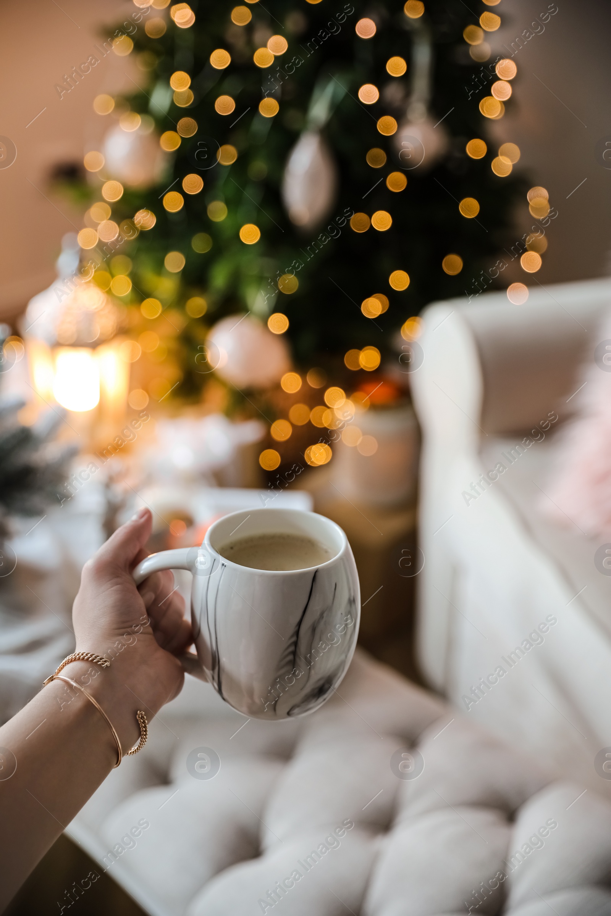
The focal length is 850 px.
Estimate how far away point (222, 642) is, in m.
0.451
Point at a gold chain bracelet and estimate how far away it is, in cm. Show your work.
Position in the image: (96, 703)
Edges: (66, 656), (140, 749)
Span in the image = √((140 - 66)² + (749 - 656)²) = 119 px
Physical span ≈ 6.7 cm
Distance from the camera = focal length × physical span / span in the image = 850 × 6.7 / 119 = 47.9 cm
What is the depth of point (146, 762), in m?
0.596
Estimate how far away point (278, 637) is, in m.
0.441
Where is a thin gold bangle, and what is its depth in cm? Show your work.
Position in the image: (99, 710)
Edges: (62, 674), (138, 749)
Span in the image = √((138 - 62)² + (749 - 674)²) = 107 px
Physical span ≈ 5.9 cm
Distance from the camera = focal length × physical span / span in the image = 850 × 5.9 / 107 = 46.9 cm
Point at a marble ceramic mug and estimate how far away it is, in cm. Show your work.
Position in the image: (269, 615)
Edges: (229, 516), (308, 712)
Span in the image = √((308 - 229)² + (712 - 516)²) = 211 px
Physical span ≈ 11.2 cm
Distance from the camera = focal length × physical span / span in the image = 850 × 11.2 / 211 = 45.1 cm
